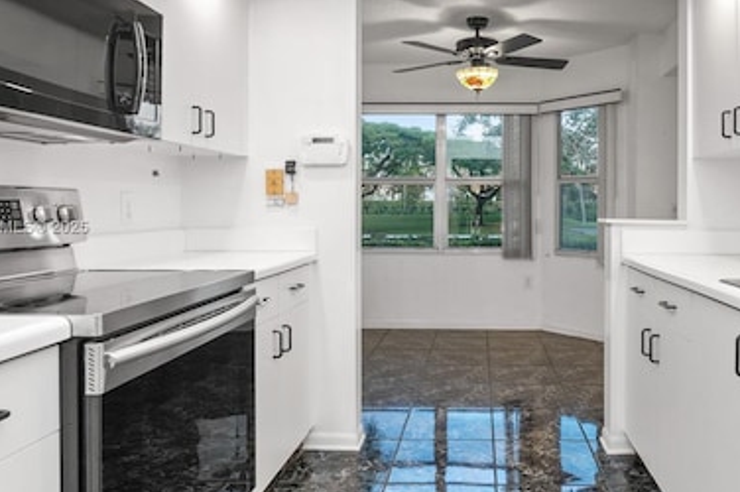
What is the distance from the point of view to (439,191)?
6.32 m

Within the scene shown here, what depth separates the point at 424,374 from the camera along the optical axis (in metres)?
4.43

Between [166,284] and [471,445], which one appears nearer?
[166,284]

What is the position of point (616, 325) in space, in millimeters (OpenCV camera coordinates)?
(1168, 378, 2901)

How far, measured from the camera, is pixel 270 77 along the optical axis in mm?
3134

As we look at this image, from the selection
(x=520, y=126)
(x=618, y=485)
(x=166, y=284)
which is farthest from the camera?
(x=520, y=126)

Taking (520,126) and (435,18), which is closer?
(435,18)

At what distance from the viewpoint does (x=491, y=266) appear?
6.09m

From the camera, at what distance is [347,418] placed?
10.2 ft

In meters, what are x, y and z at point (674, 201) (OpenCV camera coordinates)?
(2.42, -0.35, 4.81)

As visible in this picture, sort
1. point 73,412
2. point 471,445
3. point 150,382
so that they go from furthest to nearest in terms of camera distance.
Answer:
1. point 471,445
2. point 150,382
3. point 73,412

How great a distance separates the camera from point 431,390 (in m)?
4.04

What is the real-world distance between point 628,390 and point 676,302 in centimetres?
87

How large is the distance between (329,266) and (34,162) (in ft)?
4.26

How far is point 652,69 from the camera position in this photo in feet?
15.8

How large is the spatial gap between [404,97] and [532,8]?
2.06 meters

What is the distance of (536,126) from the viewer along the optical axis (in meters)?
5.92

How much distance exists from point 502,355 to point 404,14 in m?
2.65

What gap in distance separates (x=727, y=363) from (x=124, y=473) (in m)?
1.46

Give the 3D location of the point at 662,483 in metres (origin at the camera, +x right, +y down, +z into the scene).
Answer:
(1.05, 0.86, 2.21)

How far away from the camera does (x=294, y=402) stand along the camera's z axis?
2769 millimetres

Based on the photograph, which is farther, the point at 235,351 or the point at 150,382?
the point at 235,351

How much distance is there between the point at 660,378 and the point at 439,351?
2.96 metres
